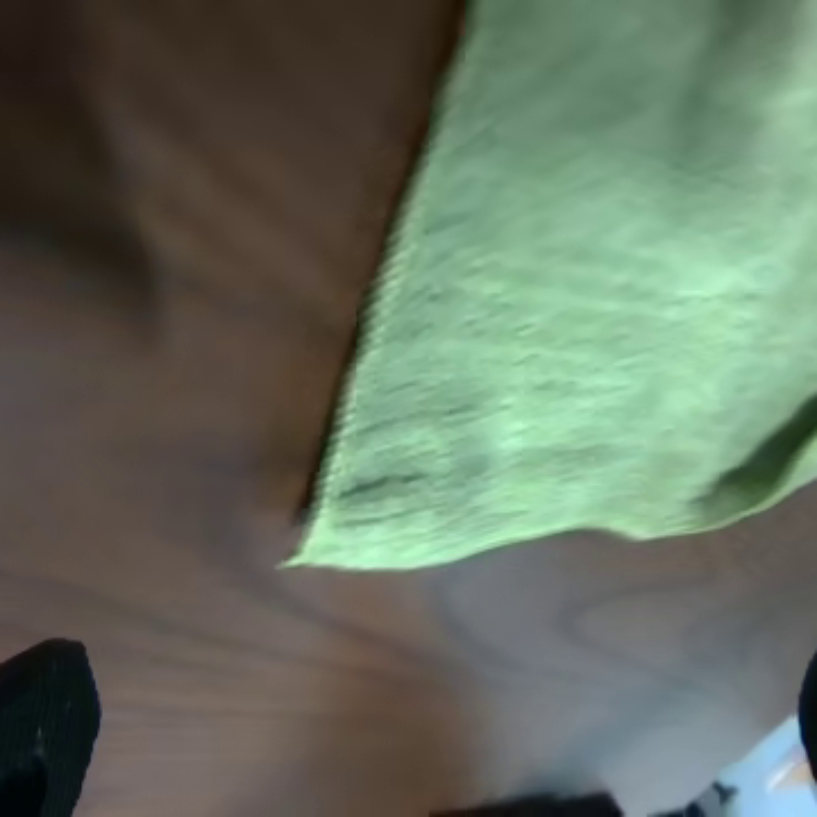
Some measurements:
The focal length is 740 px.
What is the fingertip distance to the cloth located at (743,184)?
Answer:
Approximately 5.5in.
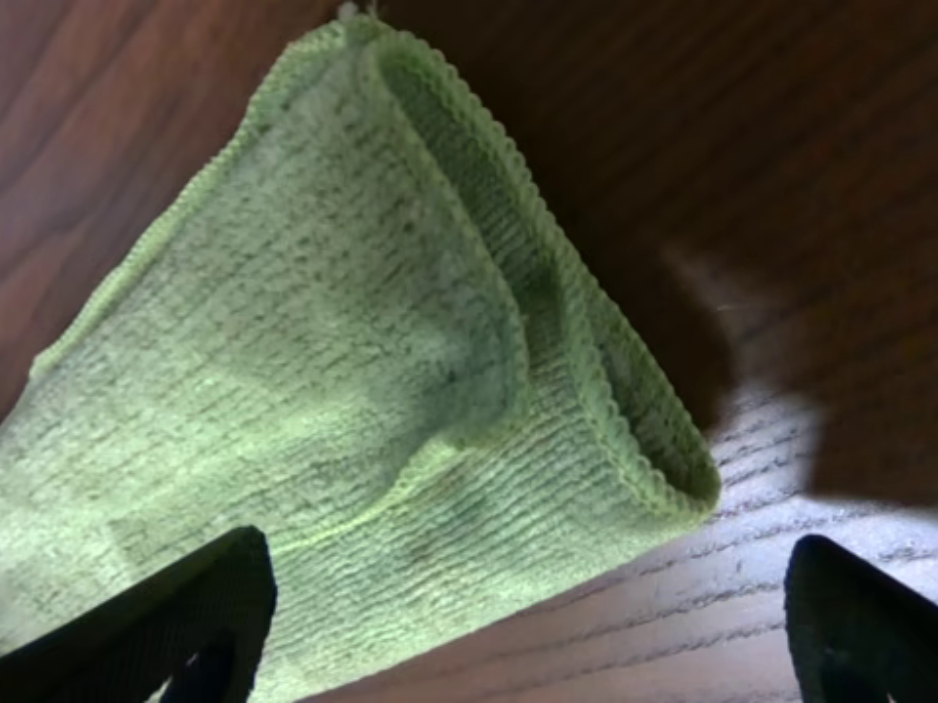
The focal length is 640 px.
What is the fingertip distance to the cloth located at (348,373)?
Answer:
Approximately 1.8in.
